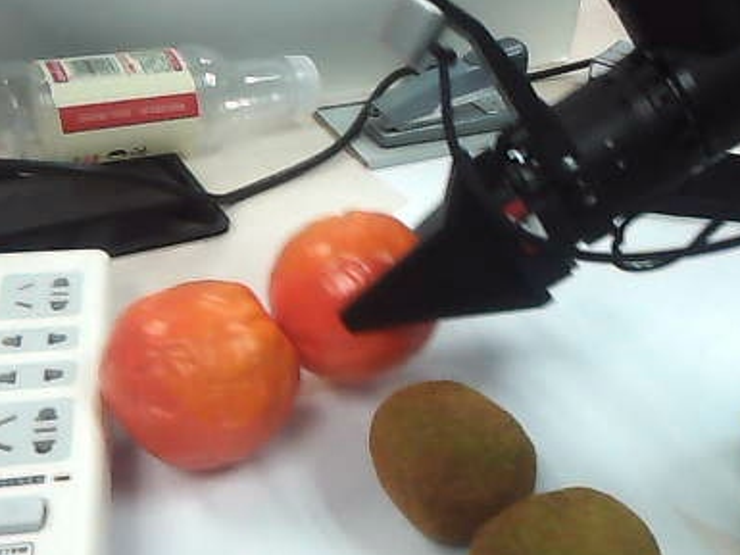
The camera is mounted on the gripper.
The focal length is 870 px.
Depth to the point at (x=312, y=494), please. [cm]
The point at (x=312, y=494) lies at roughly 35.4 cm from the camera.
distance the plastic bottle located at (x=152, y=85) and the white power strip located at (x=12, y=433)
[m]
The distance from the plastic bottle located at (x=152, y=85) to the white power strip located at (x=12, y=433) is 0.272 m.
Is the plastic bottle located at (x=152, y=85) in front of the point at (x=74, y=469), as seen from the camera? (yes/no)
no
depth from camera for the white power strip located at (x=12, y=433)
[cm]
In this image, the depth of the white power strip located at (x=12, y=433) is roughly 32.5 cm.
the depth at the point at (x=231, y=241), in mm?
Relative to the camera, the point at (x=231, y=241) sits at a depth of 505 mm.
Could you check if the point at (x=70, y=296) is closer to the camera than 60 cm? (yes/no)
yes
